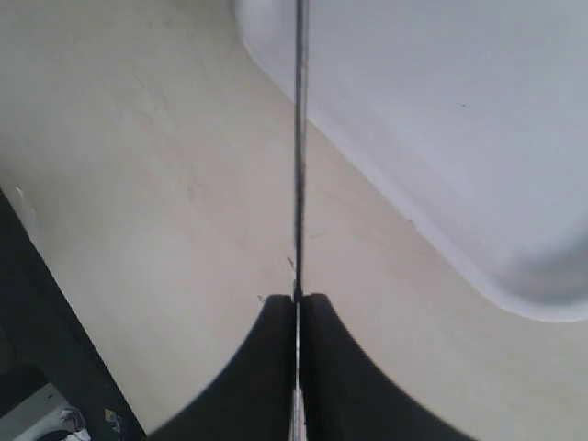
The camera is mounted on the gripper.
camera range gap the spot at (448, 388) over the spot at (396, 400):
12.3 centimeters
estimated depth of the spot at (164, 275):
30.7 centimeters
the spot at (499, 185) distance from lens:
16.7 centimeters
